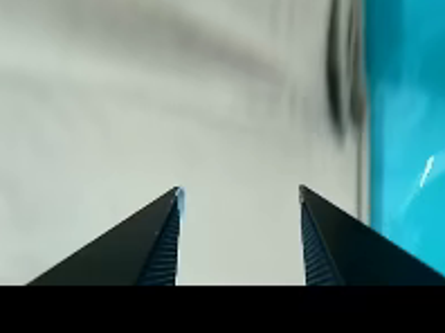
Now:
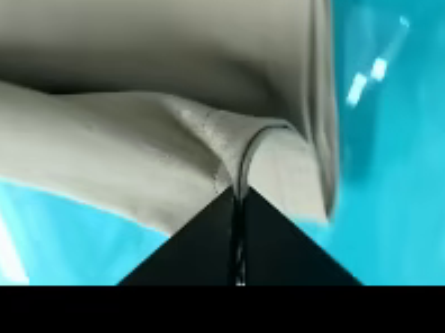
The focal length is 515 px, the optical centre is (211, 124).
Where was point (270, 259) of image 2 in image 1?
on the gripper
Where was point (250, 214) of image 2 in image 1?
on the gripper
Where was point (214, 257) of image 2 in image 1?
on the gripper
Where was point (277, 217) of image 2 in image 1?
on the gripper
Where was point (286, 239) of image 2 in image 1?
on the gripper
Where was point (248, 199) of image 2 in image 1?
on the gripper
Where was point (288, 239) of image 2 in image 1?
on the gripper
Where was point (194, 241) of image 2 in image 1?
on the gripper
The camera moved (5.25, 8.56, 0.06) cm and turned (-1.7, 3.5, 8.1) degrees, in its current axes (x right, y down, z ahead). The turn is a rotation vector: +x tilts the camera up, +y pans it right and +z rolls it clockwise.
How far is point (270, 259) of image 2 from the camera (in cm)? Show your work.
Match in image 1: it moves with the camera, so can't triangulate
Estimated depth ≈ 12.0 cm
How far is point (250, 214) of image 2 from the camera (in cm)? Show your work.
Match in image 1: it moves with the camera, so can't triangulate
Estimated depth ≈ 14.5 cm
